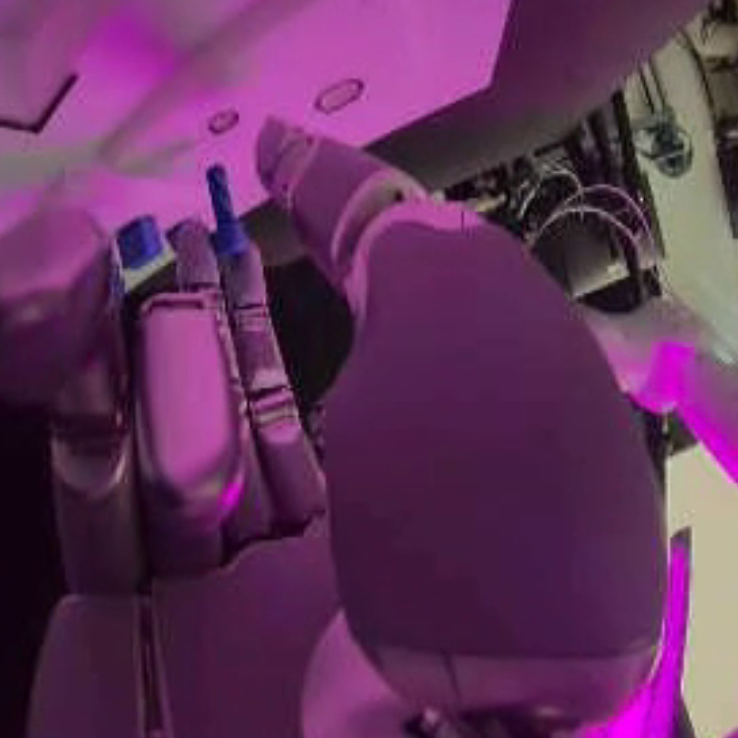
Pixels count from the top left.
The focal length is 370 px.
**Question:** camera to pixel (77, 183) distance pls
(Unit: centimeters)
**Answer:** Pixel (77, 183) sits about 10.4 centimeters away.

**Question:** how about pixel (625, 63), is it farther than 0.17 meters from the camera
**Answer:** Yes

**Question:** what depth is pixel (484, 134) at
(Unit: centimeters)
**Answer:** 32.7 centimeters, roughly.

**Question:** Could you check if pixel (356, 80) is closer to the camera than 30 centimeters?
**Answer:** Yes

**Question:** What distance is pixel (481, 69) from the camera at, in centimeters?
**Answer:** Maybe 17.6 centimeters.

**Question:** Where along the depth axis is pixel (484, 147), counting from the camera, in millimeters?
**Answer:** It's 391 millimeters away.

